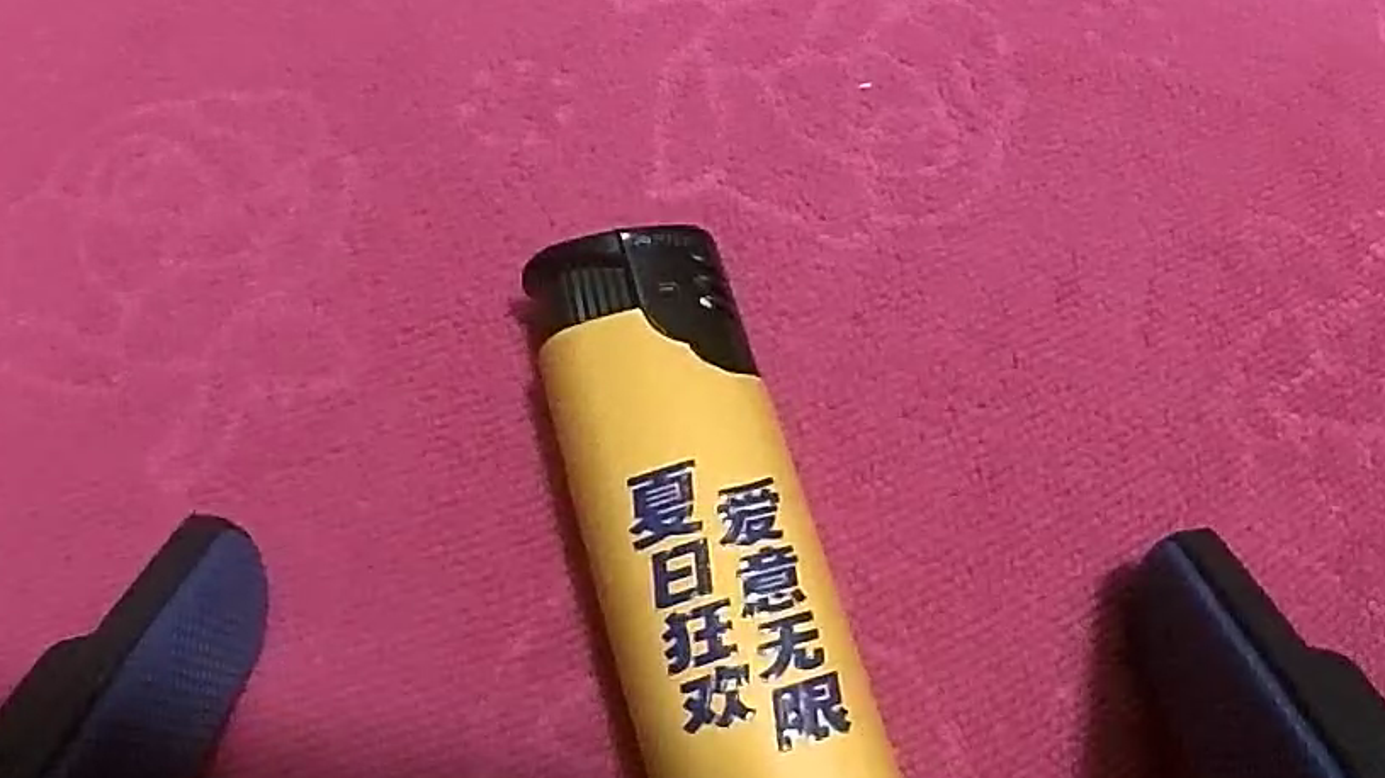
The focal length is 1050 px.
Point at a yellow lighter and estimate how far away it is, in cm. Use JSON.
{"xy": [765, 751], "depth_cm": 9.0}
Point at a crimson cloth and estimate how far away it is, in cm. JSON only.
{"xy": [1105, 31], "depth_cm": 16.7}
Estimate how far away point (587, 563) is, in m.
0.12
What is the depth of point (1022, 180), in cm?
14.8
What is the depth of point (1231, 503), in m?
0.12
